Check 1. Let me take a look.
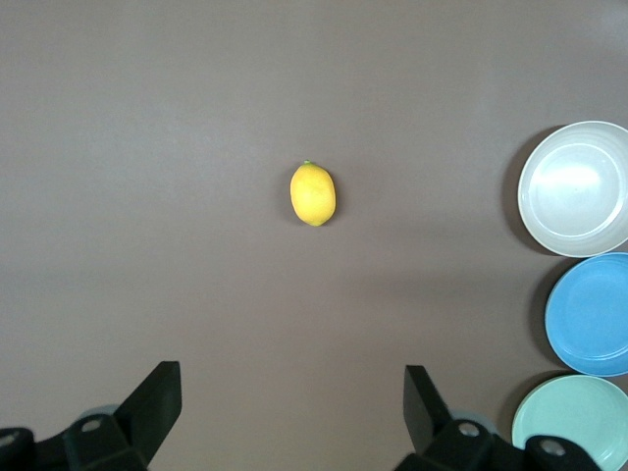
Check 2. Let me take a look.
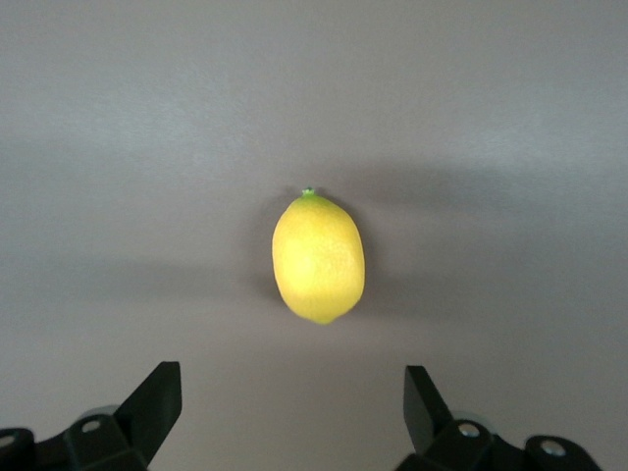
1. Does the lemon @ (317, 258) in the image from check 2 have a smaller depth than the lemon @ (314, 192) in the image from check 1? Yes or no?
yes
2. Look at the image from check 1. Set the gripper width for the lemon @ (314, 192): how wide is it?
6.5 centimeters
